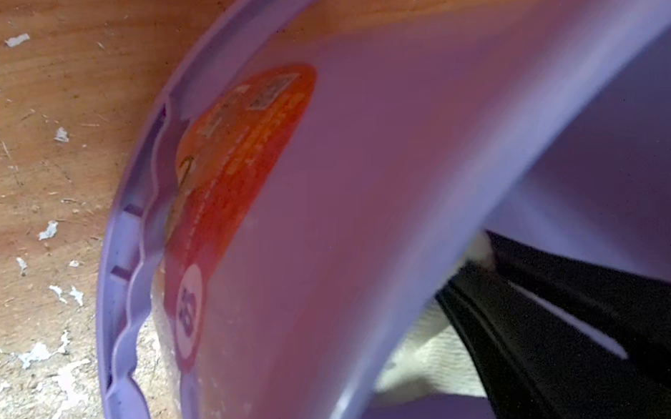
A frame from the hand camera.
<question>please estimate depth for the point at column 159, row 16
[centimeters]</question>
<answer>about 22.7 cm</answer>
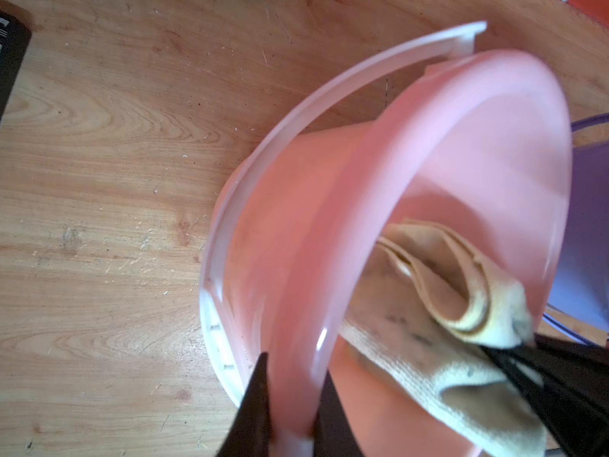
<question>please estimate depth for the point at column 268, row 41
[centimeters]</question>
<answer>about 28.1 cm</answer>
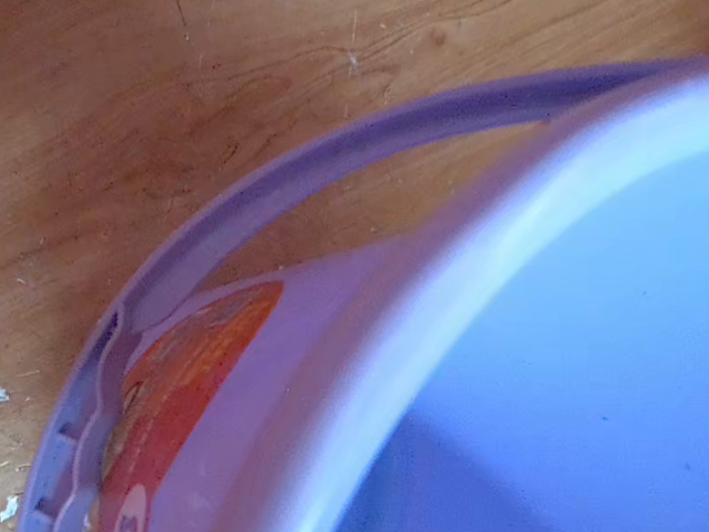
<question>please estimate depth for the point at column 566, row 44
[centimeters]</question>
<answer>about 37.9 cm</answer>
